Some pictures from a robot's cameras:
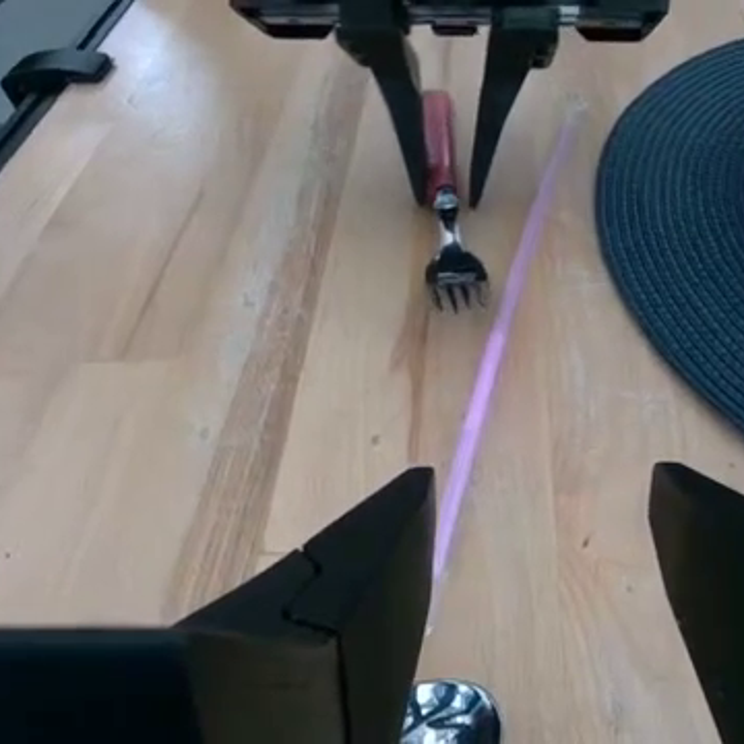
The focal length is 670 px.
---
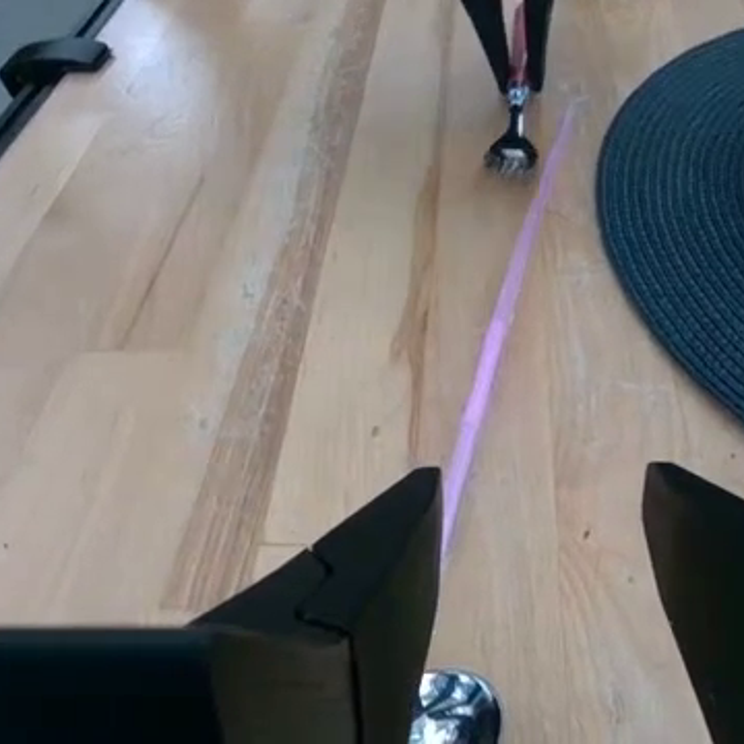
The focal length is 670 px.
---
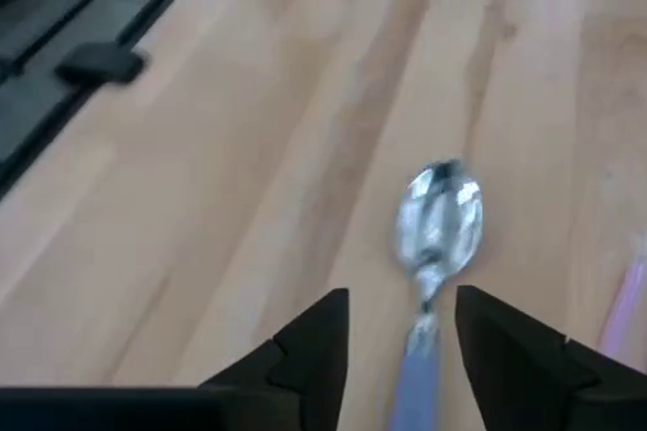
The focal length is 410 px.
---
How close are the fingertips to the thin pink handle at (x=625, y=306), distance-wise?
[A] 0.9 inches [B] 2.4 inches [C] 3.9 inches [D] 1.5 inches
C
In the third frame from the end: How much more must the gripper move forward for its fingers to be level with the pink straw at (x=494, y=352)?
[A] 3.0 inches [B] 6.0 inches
B
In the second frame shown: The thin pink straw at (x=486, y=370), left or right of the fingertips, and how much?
Left by 0.2 inches
